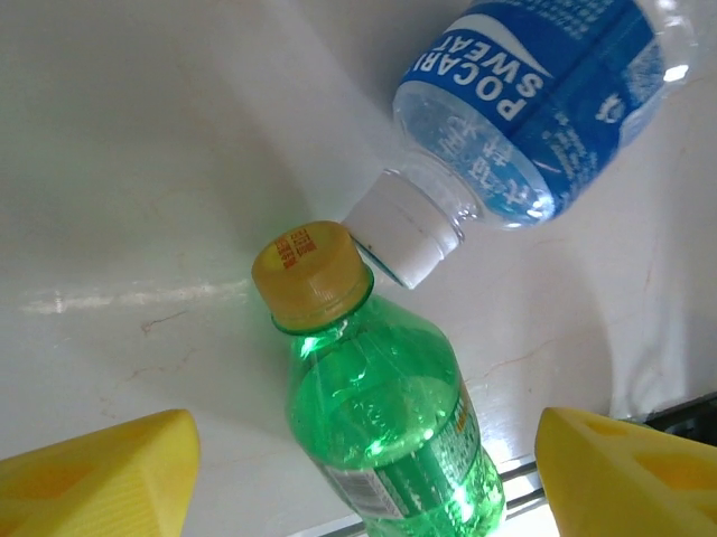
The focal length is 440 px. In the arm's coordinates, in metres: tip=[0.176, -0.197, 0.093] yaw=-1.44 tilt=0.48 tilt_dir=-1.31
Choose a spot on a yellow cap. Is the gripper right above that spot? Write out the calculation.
Yellow cap: pixel (312, 279)
Spot straight below the gripper: (304, 347)
Offset right in the picture ≈ 0.001 m
Offset up in the picture ≈ 0.023 m
Picture right, in the arm's axes = (cos(yaw), sin(yaw)) = (cos(-1.44), sin(-1.44)) = (0.130, -0.991)
Picture up, in the arm's axes = (-sin(yaw), cos(yaw)) = (0.991, 0.130)
Move = offset right * picture right + offset up * picture up = 0.001 * (0.130, -0.991) + 0.023 * (0.991, 0.130) = (0.023, 0.002) m
Target = tip + move = (0.176, -0.197) + (0.023, 0.002) = (0.199, -0.195) m
Distance to move = sqrt(0.023^2 + 0.002^2) = 0.023 m
Lined up (within 0.02 m)? 0.023 >= 0.02, so no
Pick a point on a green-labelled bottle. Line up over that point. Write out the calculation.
Green-labelled bottle: pixel (382, 416)
Spot straight below the gripper: (304, 347)
Offset right in the picture ≈ 0.017 m
Offset up in the picture ≈ -0.019 m
Picture right, in the arm's axes = (cos(yaw), sin(yaw)) = (cos(-1.44), sin(-1.44)) = (0.130, -0.991)
Picture up, in the arm's axes = (-sin(yaw), cos(yaw)) = (0.991, 0.130)
Move = offset right * picture right + offset up * picture up = 0.017 * (0.130, -0.991) + (-0.019) * (0.991, 0.130) = (-0.017, -0.019) m
Target = tip + move = (0.176, -0.197) + (-0.017, -0.019) = (0.159, -0.216) m
Distance to move = sqrt((-0.017)^2 + (-0.019)^2) = 0.025 m
Lined up before the move (within 0.02 m)? 0.025 >= 0.02, so no
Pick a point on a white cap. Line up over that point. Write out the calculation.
White cap: pixel (397, 224)
Spot straight below the gripper: (304, 347)
Offset right in the picture ≈ 0.028 m
Offset up in the picture ≈ 0.034 m
Picture right, in the arm's axes = (cos(yaw), sin(yaw)) = (cos(-1.44), sin(-1.44)) = (0.130, -0.991)
Picture up, in the arm's axes = (-sin(yaw), cos(yaw)) = (0.991, 0.130)
Move = offset right * picture right + offset up * picture up = 0.028 * (0.130, -0.991) + 0.034 * (0.991, 0.130) = (0.037, -0.023) m
Target = tip + move = (0.176, -0.197) + (0.037, -0.023) = (0.213, -0.220) m
Distance to move = sqrt(0.037^2 + (-0.023)^2) = 0.044 m
Lined up before the move (within 0.02 m)? 0.044 >= 0.02, so no
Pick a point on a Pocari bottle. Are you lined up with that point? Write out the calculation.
Pocari bottle: pixel (533, 90)
Spot straight below the gripper: (304, 347)
Offset right in the picture ≈ 0.054 m
Offset up in the picture ≈ 0.067 m
Picture right, in the arm's axes = (cos(yaw), sin(yaw)) = (cos(-1.44), sin(-1.44)) = (0.130, -0.991)
Picture up, in the arm's axes = (-sin(yaw), cos(yaw)) = (0.991, 0.130)
Move = offset right * picture right + offset up * picture up = 0.054 * (0.130, -0.991) + 0.067 * (0.991, 0.130) = (0.073, -0.045) m
Target = tip + move = (0.176, -0.197) + (0.073, -0.045) = (0.249, -0.242) m
Distance to move = sqrt(0.073^2 + (-0.045)^2) = 0.086 m
Lined up (within 0.02 m)? 0.086 >= 0.02, so no
